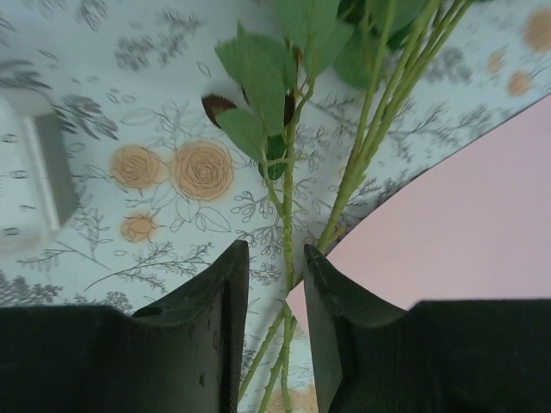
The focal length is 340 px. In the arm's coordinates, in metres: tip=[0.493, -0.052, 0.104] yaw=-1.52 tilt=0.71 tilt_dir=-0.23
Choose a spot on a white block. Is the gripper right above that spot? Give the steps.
White block: at (34, 172)
Spot straight below the gripper: (247, 211)
Offset right in the picture ≈ -0.109 m
Offset up in the picture ≈ 0.034 m
Picture right, in the arm's axes = (cos(yaw), sin(yaw)) = (cos(-1.52), sin(-1.52)) = (0.051, -0.999)
Picture up, in the arm's axes = (-sin(yaw), cos(yaw)) = (0.999, 0.051)
Move = offset right · picture right + offset up · picture up = -0.109 · (0.051, -0.999) + 0.034 · (0.999, 0.051) = (0.028, 0.111) m
Goal = tip + move = (0.493, -0.052) + (0.028, 0.111) = (0.521, 0.059) m
Distance to move = √(0.028² + 0.111²) = 0.114 m
Lined up (within 0.02 m)? 0.114 ≥ 0.02, so no
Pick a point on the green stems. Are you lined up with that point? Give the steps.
Green stems: at (288, 216)
Spot straight below the gripper: (247, 211)
Offset right in the picture ≈ 0.025 m
Offset up in the picture ≈ -0.001 m
Picture right, in the arm's axes = (cos(yaw), sin(yaw)) = (cos(-1.52), sin(-1.52)) = (0.051, -0.999)
Picture up, in the arm's axes = (-sin(yaw), cos(yaw)) = (0.999, 0.051)
Move = offset right · picture right + offset up · picture up = 0.025 · (0.051, -0.999) + (-0.001) · (0.999, 0.051) = (0.000, -0.025) m
Goal = tip + move = (0.493, -0.052) + (0.000, -0.025) = (0.493, -0.077) m
Distance to move = √(0.000² + (-0.025)²) = 0.025 m
Lined up (within 0.02 m)? 0.025 ≥ 0.02, so no
